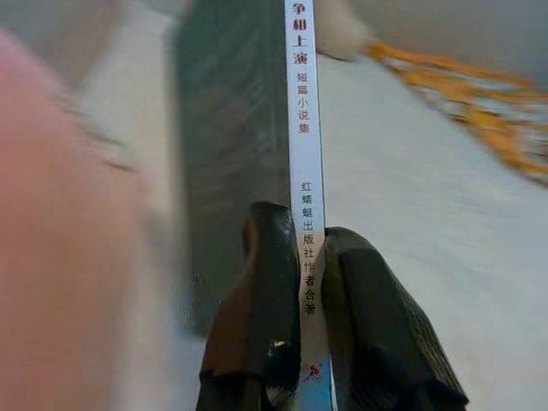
### What's the camera-distance offset of pixel (488, 330) beyond pixel (312, 86)? Use metres. Answer in a sentence.
The difference in camera distance, pixel (488, 330) minus pixel (312, 86), is 0.28 m.

### I'd like the distance from the camera to pixel (377, 310). Use metres. Answer in a sentence.
Seen from the camera, pixel (377, 310) lies at a depth of 0.06 m.

### I'd like the distance from the camera to pixel (292, 76). Use metres. Answer in a sentence.
The distance from the camera to pixel (292, 76) comes out to 0.10 m.

### So how far away from us is pixel (463, 287) in this picture? Use metres. Tell me briefly.
Pixel (463, 287) lies at roughly 0.42 m from the camera.

### Quick one: depth of pixel (49, 390)? Use metres. Tell me briefly.
The depth of pixel (49, 390) is 0.14 m.

